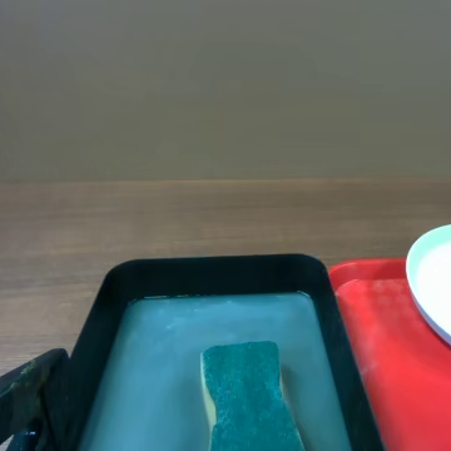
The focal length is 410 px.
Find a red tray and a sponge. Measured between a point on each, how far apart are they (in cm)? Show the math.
Red tray: at (420, 376), depth: about 29.9 cm
Sponge: at (249, 419), depth: about 23.6 cm
Gap in the image plane: about 12.1 cm
Depth gap = 29.9 - 23.6 = 6.3 cm
Straight-line distance = sqrt(gap in the image plane^2 + depth gap^2) = sqrt(12.1^2 + 6.3^2) = 13.6 cm
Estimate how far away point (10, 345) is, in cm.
32.0
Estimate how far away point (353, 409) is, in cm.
25.4
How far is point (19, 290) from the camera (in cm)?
38.0
